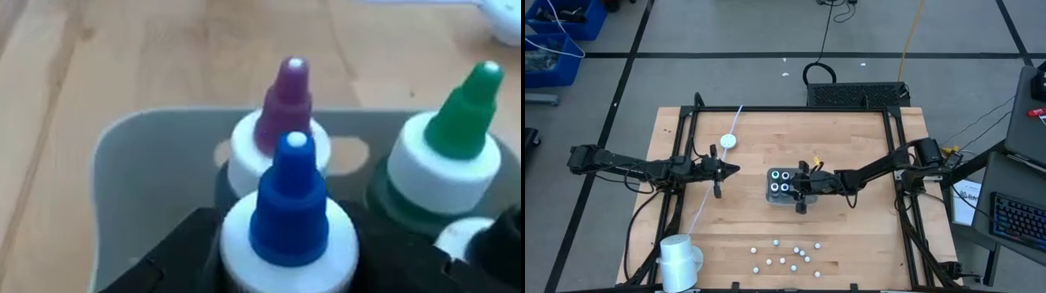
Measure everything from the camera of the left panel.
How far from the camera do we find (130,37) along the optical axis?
328 millimetres

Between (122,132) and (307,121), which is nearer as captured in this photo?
(307,121)

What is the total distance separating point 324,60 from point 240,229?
0.832 feet

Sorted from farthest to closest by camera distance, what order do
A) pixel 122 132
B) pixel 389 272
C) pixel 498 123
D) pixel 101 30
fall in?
pixel 101 30 → pixel 498 123 → pixel 122 132 → pixel 389 272

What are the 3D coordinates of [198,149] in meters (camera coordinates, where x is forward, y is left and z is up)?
(0.162, 0.022, -0.001)

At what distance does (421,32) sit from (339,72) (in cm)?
9.3

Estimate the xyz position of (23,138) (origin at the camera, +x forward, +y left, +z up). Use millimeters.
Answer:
(252, 133, 5)

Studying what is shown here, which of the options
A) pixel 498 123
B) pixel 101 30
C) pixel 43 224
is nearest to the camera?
pixel 43 224

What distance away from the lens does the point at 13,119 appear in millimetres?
261

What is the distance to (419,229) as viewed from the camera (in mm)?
133

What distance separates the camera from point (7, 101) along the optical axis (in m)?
0.27

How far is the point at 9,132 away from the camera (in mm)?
254

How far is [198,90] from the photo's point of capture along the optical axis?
0.29 meters

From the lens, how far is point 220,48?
0.33 m

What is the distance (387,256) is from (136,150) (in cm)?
9.9

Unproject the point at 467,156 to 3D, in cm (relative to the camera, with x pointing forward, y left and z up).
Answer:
(12.3, -5.4, -0.3)

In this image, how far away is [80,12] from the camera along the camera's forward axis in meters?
0.35

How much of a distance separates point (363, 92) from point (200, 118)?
17.2 centimetres

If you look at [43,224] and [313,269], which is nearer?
[313,269]

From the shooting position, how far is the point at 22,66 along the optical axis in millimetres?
296

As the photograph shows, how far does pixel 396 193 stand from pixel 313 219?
6.3 centimetres

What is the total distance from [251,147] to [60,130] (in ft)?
0.58

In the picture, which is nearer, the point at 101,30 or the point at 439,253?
the point at 439,253
